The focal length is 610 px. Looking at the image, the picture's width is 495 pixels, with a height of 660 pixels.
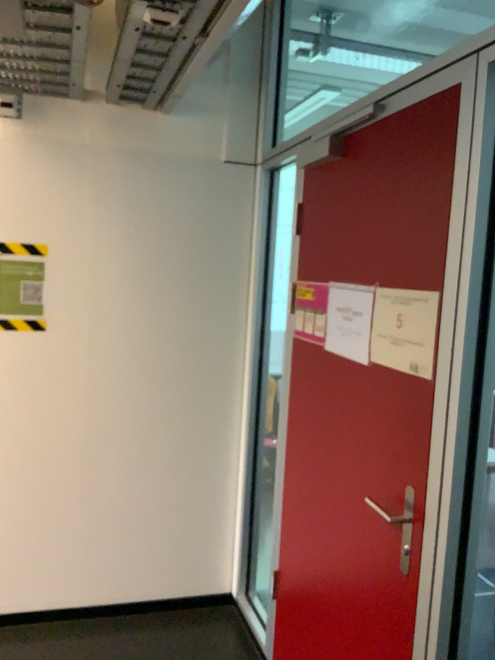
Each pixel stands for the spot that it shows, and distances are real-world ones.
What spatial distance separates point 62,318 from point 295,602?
149cm

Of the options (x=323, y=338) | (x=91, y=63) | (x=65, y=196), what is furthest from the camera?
(x=65, y=196)

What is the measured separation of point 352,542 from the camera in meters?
1.82

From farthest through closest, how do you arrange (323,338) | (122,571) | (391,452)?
1. (122,571)
2. (323,338)
3. (391,452)

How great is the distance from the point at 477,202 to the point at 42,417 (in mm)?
2058

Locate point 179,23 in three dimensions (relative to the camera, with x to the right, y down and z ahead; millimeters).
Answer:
(-194, -867, 1719)

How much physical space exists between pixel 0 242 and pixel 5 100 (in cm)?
58

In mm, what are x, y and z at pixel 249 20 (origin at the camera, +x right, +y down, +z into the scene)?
(11, -1367, 2686)

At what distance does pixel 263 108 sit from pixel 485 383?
1.88m

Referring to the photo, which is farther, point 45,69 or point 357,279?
point 45,69

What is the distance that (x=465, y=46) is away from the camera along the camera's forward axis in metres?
1.34

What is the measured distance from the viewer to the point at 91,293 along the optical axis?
8.83 feet

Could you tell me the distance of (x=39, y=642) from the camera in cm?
264

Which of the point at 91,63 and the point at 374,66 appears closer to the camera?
the point at 91,63

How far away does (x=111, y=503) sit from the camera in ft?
9.23

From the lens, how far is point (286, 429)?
94.2 inches

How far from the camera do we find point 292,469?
2.31 meters

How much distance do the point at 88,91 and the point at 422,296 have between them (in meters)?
1.56

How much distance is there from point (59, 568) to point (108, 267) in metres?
1.38

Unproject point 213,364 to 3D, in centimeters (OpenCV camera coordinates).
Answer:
(-16, 16, 289)

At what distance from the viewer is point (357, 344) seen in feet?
5.97

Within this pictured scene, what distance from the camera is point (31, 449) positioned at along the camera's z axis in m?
2.68
